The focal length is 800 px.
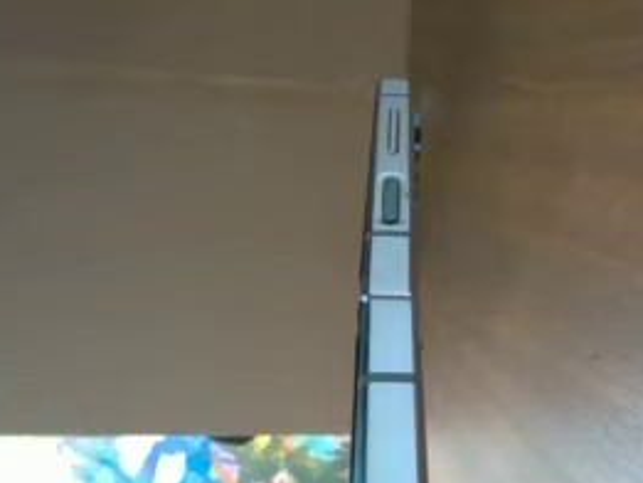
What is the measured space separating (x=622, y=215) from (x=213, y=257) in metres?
0.571

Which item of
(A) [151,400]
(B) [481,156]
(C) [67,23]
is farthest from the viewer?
(A) [151,400]

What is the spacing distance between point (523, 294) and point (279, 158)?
1.383 ft

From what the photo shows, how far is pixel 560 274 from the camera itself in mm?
507

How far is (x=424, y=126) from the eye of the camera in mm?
819

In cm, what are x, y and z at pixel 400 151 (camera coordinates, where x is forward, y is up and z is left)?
(13.1, 1.5, -1.3)

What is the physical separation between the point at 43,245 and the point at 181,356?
7.62 inches

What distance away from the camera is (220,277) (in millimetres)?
932

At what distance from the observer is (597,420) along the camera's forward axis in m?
0.453

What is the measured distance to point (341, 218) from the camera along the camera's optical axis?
93.7 centimetres

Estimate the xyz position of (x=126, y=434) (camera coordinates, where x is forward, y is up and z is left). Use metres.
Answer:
(0.952, -0.227, 0.224)

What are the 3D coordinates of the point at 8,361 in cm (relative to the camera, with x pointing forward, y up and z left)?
(92.3, -13.4, 34.5)

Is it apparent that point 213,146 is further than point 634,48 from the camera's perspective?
Yes

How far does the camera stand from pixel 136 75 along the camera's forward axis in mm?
888

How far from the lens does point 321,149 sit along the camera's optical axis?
0.921 m

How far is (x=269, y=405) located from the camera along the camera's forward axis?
38.12 inches

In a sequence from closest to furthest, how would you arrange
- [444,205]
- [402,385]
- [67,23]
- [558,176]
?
[402,385] → [558,176] → [444,205] → [67,23]

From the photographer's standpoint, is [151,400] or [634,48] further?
[151,400]

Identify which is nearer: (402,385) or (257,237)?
(402,385)

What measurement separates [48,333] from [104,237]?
0.414ft

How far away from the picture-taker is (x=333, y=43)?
35.55 inches

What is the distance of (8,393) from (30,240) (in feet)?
0.582

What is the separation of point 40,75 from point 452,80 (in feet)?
1.432
